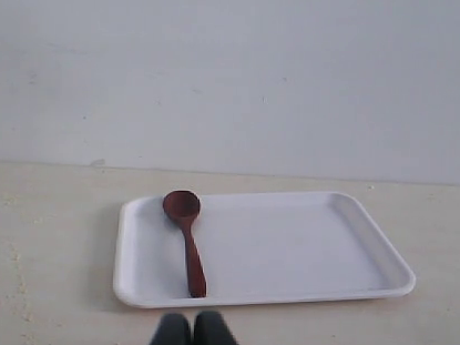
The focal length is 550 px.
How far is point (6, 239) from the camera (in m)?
0.557
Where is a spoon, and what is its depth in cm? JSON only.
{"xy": [188, 241], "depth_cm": 52.9}
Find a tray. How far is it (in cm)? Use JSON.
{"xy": [286, 251], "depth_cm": 53.4}
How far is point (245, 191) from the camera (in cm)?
65.4
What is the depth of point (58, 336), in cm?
42.8
